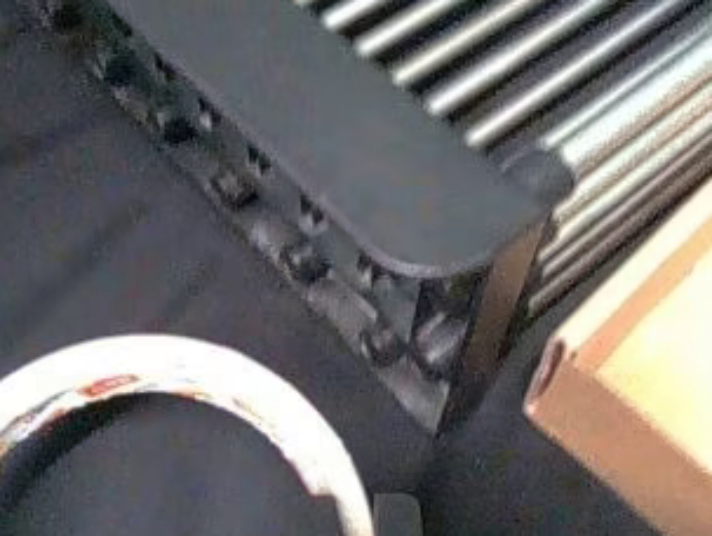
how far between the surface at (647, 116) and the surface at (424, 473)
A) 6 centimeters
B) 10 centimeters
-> B
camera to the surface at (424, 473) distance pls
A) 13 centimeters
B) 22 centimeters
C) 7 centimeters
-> B
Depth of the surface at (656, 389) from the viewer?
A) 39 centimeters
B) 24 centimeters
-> B
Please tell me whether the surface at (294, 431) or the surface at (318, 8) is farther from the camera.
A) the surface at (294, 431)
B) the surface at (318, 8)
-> B
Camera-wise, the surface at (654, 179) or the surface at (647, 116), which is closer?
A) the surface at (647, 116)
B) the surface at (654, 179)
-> A
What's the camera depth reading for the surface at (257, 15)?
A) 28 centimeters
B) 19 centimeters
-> B
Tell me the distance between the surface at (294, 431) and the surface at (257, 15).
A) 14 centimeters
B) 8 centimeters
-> B
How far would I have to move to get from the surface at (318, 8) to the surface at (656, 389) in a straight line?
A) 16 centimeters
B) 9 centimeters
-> A
